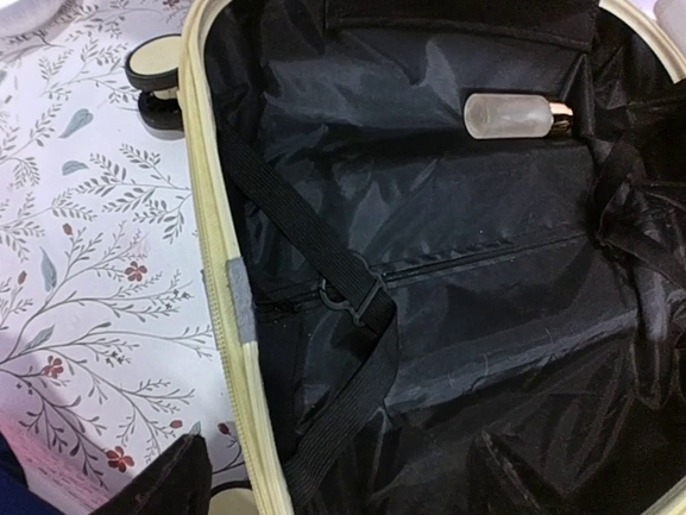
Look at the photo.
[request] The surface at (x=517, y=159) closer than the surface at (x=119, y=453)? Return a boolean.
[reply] false
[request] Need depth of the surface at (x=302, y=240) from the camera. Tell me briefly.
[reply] I'd say 241mm.
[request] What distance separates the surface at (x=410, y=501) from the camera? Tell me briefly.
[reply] The camera is 229mm from the surface at (x=410, y=501).
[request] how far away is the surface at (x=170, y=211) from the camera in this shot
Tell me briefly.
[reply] Approximately 256mm.
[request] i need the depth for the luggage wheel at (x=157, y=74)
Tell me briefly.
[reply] 218mm, roughly.
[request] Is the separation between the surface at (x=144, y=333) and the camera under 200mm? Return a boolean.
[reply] false
